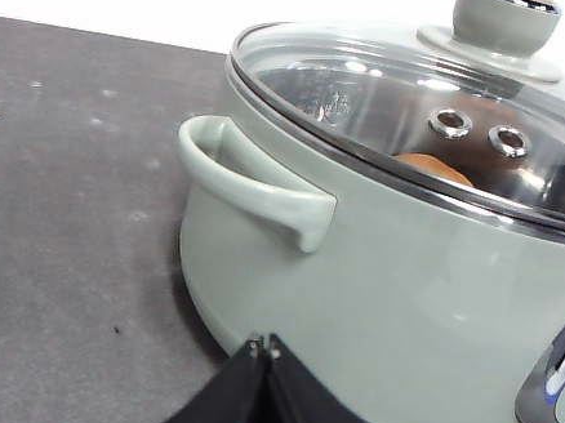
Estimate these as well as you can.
Q1. Tell me how far into the scene the point at (76, 268) sits, measured from the camera.
A1. about 333 millimetres

Q2. How do the steamer at (382, 312) and the point at (468, 36) compare, which is closer to the camera?
A2. the steamer at (382, 312)

Q3. How far is the point at (439, 384) from where the picture was taken?
A3. about 235 millimetres

